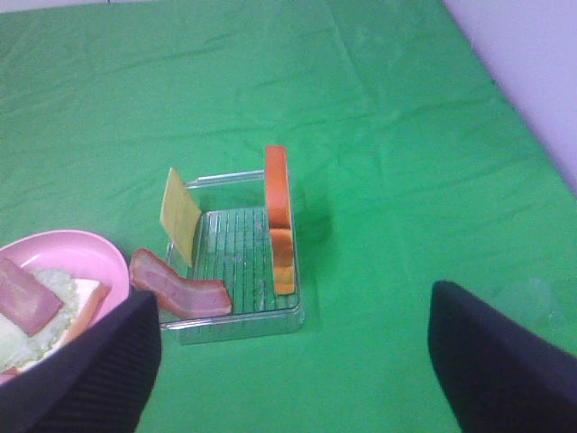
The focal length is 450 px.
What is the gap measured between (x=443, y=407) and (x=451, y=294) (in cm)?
31.3

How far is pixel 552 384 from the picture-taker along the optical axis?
7.1 cm

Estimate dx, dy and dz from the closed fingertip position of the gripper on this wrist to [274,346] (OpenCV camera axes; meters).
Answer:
(-0.013, 0.105, 0.302)

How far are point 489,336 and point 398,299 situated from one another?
367mm

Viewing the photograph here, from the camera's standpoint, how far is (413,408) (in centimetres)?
37.2

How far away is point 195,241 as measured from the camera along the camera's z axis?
0.525 m

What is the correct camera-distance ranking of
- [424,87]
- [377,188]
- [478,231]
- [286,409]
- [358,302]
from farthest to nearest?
1. [424,87]
2. [377,188]
3. [478,231]
4. [358,302]
5. [286,409]

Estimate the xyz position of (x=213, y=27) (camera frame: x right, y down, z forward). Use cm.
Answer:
(-15.0, -34.5, 90.4)

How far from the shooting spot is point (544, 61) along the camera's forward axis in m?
0.586

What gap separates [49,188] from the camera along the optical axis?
2.024ft

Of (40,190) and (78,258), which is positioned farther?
(40,190)

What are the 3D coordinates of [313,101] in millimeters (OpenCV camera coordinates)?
(38, -153, 696)

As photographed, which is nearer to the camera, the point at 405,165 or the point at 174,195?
the point at 174,195

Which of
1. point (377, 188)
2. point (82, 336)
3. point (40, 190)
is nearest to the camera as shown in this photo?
point (82, 336)

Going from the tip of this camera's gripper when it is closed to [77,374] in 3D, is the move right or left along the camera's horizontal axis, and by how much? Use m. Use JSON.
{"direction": "left", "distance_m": 0.036}

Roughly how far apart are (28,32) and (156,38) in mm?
308

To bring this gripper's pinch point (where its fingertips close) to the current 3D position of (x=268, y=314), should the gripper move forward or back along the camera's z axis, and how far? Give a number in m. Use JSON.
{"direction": "forward", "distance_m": 0.290}

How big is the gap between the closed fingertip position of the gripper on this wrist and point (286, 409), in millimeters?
299

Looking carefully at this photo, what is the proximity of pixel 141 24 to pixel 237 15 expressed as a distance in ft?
0.668

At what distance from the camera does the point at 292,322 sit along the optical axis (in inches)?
16.86

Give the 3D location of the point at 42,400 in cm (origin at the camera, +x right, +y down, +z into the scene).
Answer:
(-3.8, 3.1, 7.0)

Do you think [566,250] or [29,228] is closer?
[566,250]

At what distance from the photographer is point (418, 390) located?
38.2cm

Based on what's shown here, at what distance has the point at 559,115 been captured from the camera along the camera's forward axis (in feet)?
1.877

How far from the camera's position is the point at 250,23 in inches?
35.57

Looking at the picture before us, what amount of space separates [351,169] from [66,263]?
1.169 ft

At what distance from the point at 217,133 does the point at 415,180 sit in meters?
0.293
